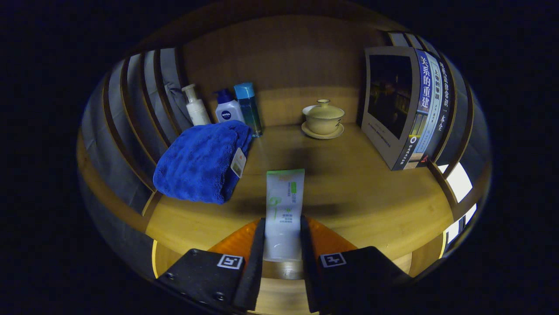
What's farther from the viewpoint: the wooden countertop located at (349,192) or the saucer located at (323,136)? The saucer
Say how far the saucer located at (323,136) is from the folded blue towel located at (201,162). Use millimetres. 245 millimetres
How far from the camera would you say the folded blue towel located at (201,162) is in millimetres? 203 millimetres
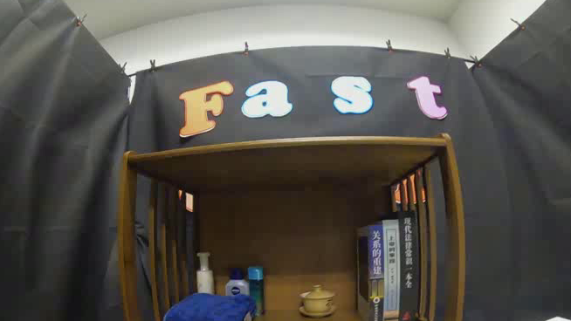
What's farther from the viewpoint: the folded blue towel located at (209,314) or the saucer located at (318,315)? The saucer
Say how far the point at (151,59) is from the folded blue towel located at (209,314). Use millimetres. 2462 millimetres
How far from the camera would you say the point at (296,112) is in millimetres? 1818 millimetres
